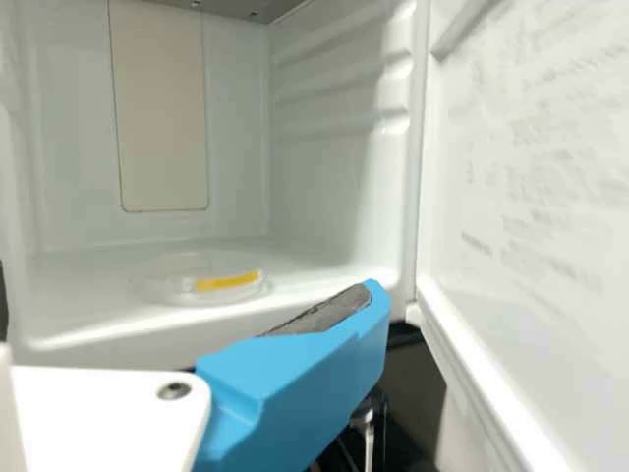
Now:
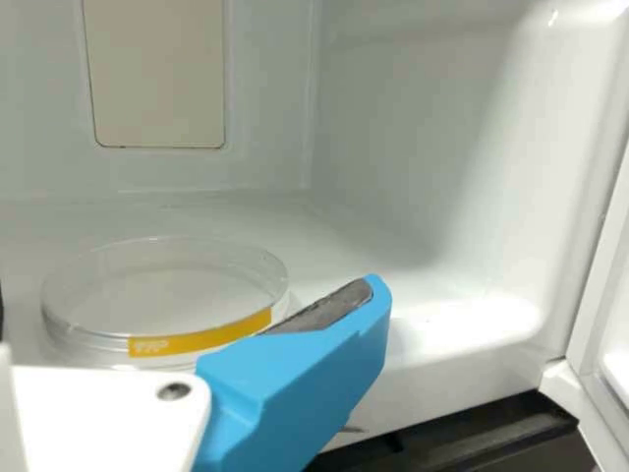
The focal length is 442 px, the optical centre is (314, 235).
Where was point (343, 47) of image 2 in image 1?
[286, 140]
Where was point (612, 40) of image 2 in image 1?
[406, 139]
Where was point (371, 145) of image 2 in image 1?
[308, 199]
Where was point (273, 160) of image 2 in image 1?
[242, 215]
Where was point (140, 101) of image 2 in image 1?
[151, 179]
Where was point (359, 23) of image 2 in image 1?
[294, 126]
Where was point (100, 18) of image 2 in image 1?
[128, 128]
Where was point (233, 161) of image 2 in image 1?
[214, 217]
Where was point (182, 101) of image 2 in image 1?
[180, 178]
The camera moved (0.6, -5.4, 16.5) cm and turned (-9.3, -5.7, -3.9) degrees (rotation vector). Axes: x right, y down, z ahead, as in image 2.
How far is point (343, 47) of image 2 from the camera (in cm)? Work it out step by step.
Same point in image 1: (286, 140)
Lens distortion: small
With the camera's turn undone = (286, 140) rotated by (9.3, 5.7, 3.9) degrees = (339, 61)
Shift in y = 61 − 47 = 14 px
Pixels from centre = 61 − 235 = -174 px
Depth = (focal length × move down − pixels from centre × move ahead) / shift = (442 × (-5.4) − (-174) × 16.5) / 14 = (-2386.8 − (-2871)) / 14 = 484.2 / 14 = 34.6 cm
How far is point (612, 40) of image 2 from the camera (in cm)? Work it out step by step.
Same point in image 1: (406, 139)
Lens distortion: small
With the camera's turn undone = (406, 139) rotated by (9.3, 5.7, 3.9) degrees = (468, 65)
Shift in x = 468 − 612 = -144 px
Pixels from centre = 468 − 314 = 154 px
Depth = (focal length × move right − pixels from centre × move ahead) / shift = (442 × 0.6 − 154 × 16.5) / (-144) = (265.2 − 2541) / (-144) = -2275.8 / (-144) = 15.8 cm
